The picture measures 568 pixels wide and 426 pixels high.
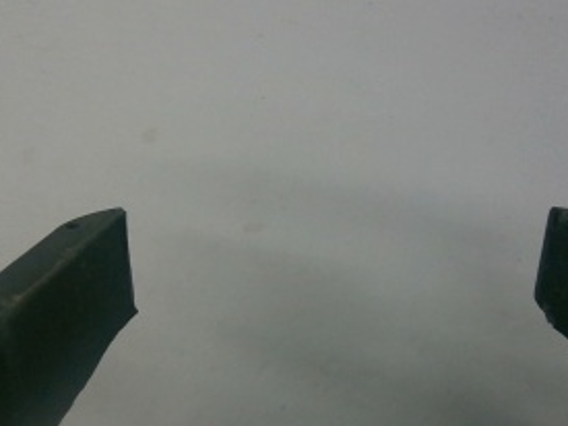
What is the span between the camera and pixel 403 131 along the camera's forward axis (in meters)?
0.165

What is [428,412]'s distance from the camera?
4.67 inches

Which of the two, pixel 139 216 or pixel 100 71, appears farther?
pixel 100 71

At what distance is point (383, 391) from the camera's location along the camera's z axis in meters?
0.122

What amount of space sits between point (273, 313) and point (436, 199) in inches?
2.59

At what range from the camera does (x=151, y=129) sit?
0.175 metres

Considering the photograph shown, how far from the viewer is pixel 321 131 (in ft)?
0.549

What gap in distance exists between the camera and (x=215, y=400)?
4.90 inches

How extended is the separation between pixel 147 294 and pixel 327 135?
0.275ft

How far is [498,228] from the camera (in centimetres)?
14.3

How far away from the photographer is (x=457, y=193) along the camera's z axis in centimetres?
15.0

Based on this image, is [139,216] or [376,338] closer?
[376,338]

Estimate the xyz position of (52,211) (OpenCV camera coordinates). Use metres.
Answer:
(-0.082, 0.000, 0.159)

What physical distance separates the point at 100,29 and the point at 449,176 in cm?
17.2

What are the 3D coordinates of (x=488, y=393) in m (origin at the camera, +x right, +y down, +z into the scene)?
(0.054, 0.048, 0.119)

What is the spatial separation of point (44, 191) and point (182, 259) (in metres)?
0.062

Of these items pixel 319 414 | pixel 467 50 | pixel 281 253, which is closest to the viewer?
pixel 319 414

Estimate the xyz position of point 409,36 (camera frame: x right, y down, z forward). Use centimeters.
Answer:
(5.4, -7.6, 18.9)

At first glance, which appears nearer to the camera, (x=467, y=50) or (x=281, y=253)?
(x=281, y=253)

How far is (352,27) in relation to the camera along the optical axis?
19.6 cm

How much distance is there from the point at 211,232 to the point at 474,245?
0.277 ft

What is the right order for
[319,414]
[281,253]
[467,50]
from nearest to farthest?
1. [319,414]
2. [281,253]
3. [467,50]

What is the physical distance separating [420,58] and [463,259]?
0.089 metres
